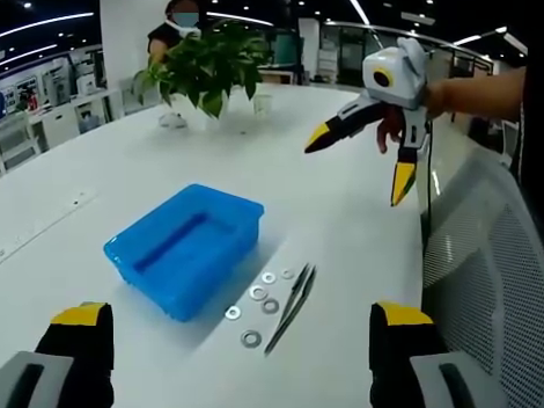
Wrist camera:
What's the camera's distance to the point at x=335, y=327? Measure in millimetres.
About 222 millimetres.
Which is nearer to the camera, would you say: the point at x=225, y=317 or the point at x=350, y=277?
The point at x=225, y=317.
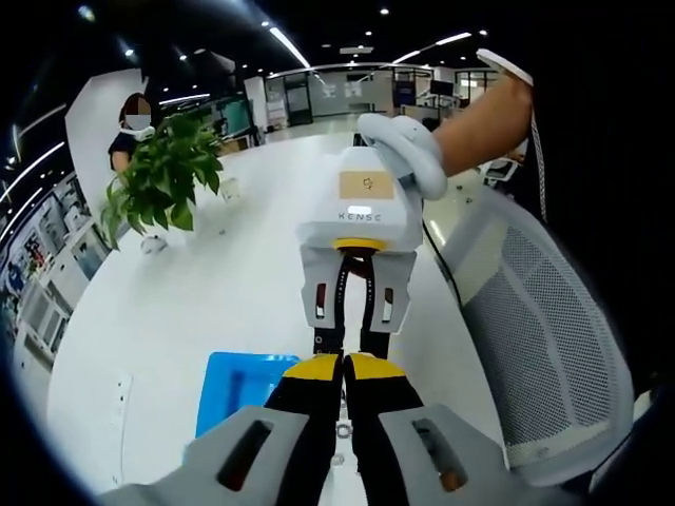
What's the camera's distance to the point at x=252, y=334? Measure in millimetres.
About 303 millimetres.
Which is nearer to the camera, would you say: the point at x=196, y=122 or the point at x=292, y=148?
The point at x=196, y=122.
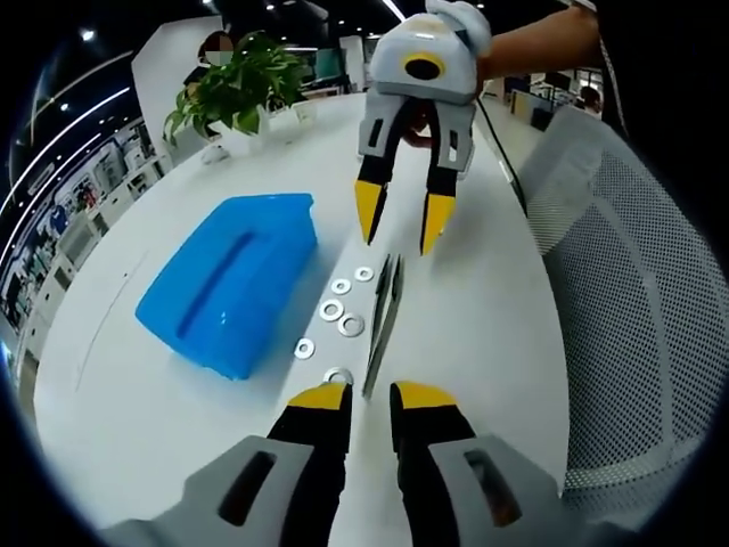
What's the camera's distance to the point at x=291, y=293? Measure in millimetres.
About 199 millimetres.
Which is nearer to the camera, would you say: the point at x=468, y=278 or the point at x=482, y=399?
The point at x=482, y=399.
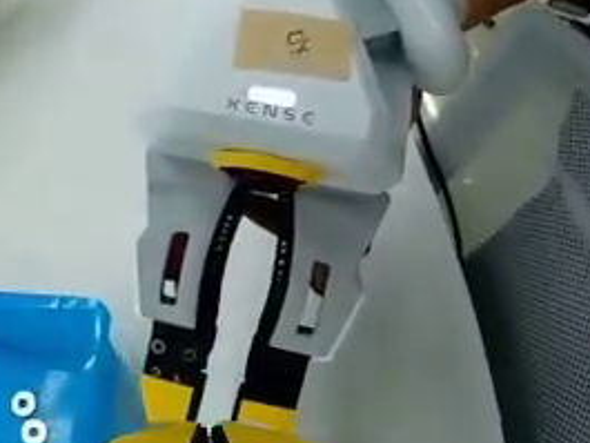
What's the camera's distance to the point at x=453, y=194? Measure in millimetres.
About 395 millimetres.
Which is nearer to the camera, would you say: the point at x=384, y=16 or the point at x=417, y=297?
The point at x=384, y=16.
